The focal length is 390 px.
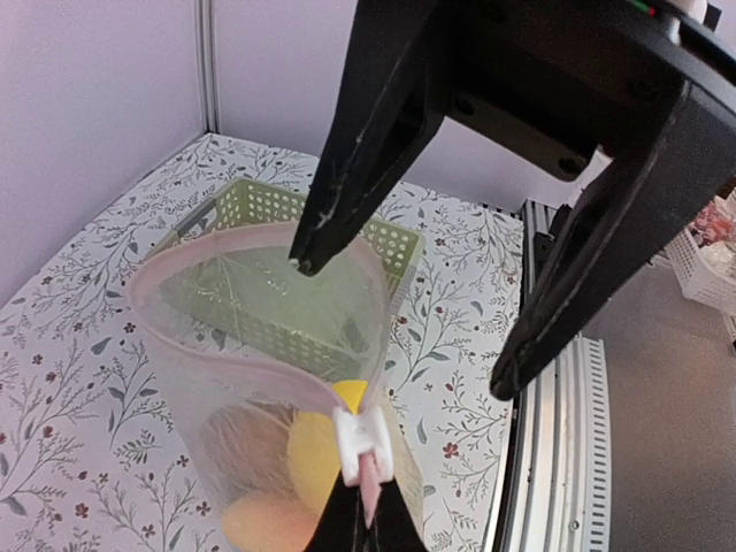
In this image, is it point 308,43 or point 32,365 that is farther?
point 308,43

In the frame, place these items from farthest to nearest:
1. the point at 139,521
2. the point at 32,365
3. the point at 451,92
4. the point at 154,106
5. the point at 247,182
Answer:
the point at 154,106 > the point at 247,182 > the point at 32,365 > the point at 139,521 > the point at 451,92

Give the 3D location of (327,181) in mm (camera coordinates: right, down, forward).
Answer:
(-8, -20, 84)

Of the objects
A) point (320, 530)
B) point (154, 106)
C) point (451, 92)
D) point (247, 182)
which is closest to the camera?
point (320, 530)

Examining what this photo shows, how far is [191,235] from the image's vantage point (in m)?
0.48

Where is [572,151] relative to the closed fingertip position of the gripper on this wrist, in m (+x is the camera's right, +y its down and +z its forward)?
(0.061, -0.087, 0.007)

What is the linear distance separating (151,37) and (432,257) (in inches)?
25.41

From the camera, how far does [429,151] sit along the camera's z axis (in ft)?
2.48

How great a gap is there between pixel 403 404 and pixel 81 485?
367mm

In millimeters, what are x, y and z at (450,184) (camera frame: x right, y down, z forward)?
(178, -179, 787)

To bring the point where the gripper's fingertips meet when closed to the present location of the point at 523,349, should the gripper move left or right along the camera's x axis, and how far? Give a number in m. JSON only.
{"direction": "right", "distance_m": 0.033}

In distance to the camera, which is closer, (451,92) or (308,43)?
(451,92)

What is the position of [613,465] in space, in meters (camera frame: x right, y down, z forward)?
(0.305, 0.238, 0.374)

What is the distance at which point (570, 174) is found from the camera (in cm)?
11.0

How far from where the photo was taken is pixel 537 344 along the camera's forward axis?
7.5 cm

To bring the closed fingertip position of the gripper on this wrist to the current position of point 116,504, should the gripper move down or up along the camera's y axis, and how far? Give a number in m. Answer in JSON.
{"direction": "down", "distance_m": 0.180}

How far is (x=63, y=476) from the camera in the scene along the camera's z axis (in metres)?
0.29

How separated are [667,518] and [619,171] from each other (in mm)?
514

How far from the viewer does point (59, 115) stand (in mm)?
444

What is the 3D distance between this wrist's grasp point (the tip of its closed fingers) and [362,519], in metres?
0.02

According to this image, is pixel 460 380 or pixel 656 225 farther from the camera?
pixel 460 380

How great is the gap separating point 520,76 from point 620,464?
1.613 ft

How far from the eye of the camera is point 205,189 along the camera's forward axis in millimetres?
653

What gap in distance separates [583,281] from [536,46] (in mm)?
55

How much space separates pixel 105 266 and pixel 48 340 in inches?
5.75

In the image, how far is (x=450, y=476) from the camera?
0.36 metres

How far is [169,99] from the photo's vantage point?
683 mm
